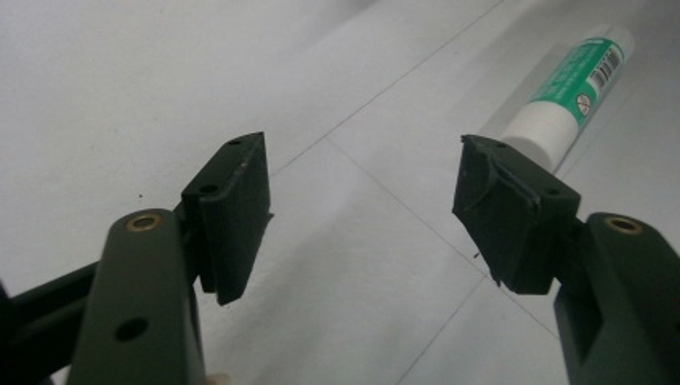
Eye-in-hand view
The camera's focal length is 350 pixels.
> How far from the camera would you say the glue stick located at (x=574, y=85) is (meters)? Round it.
The camera is 0.15 meters from the glue stick located at (x=574, y=85).
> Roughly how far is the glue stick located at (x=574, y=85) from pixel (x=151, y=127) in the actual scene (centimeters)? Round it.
They're about 19 centimeters apart.
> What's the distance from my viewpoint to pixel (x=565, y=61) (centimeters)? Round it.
16 centimeters, roughly.
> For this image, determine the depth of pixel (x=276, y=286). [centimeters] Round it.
Roughly 13 centimeters from the viewpoint.
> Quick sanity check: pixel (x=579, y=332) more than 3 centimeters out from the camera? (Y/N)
Y
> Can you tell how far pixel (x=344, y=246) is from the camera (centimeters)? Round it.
Depth: 14 centimeters.
